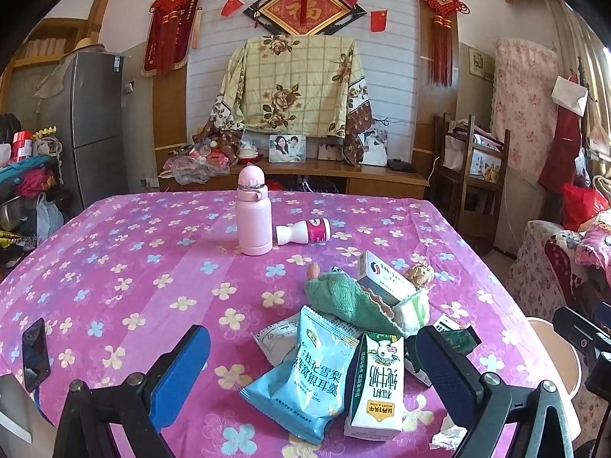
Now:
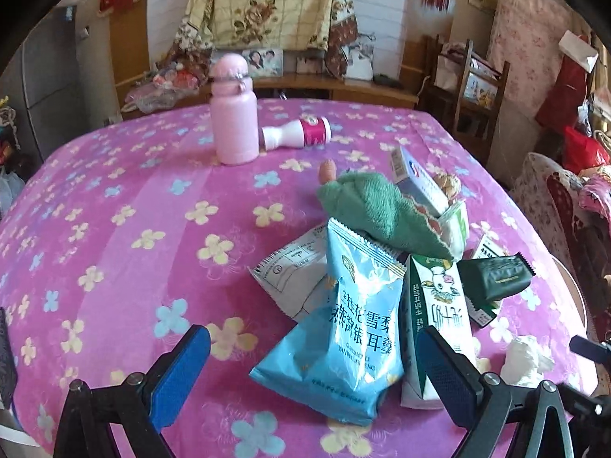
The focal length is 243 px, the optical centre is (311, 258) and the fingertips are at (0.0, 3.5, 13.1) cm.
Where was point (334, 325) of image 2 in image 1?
[293, 368]
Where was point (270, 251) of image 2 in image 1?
[268, 324]
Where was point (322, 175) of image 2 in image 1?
[309, 274]
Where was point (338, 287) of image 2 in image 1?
[300, 347]
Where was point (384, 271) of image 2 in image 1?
[340, 342]
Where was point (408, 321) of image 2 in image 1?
[354, 375]
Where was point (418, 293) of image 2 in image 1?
[363, 358]
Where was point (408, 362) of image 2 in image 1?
[349, 402]
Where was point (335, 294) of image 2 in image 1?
[297, 351]
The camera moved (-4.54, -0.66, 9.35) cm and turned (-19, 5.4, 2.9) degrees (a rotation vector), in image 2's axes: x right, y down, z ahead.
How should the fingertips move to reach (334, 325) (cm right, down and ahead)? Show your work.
In image 1: (293, 368)
Lens distortion: small
Without the rotation = (293, 368) rotated by (19, -5.4, -2.9) degrees = (275, 283)
Disparity in x = 275 - 334 = -59 px
Pixels from centre = 275 - 311 = -36 px
Depth = (focal length * move right - pixels from centre * move ahead) / disparity = (243 * (-4.54) - (-36) * 9.35) / (-59) = (-1103.22 - (-336.6)) / (-59) = -766.62 / (-59) = 13.0 cm
Right of the camera: about 1.3 cm
Down from the camera: about 3.7 cm
Offset = (right, down, depth) - fingertips = (1.3, 3.7, 13.0) - (0.0, 3.5, 13.1) = (1.3, 0.2, -0.1) cm
If I closed now, would that point be between the fingertips? yes
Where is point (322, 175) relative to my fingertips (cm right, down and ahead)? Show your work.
In image 1: (309, 274)
Lens distortion: small
Without the rotation = (309, 274) rotated by (19, -5.4, -2.9) degrees = (284, 192)
Disparity in x = 284 - 322 = -38 px
Pixels from centre = 284 - 311 = -27 px
Depth = (focal length * move right - pixels from centre * move ahead) / disparity = (243 * (-4.54) - (-27) * 9.35) / (-38) = (-1103.22 - (-252.45)) / (-38) = -850.77 / (-38) = 22.4 cm
Right of the camera: about 1.1 cm
Down from the camera: about -7.9 cm
Offset = (right, down, depth) - fingertips = (1.1, -7.9, 22.4) - (0.0, 3.5, 13.1) = (1.1, -11.4, 9.3) cm
If I closed now, would that point be between the fingertips? no
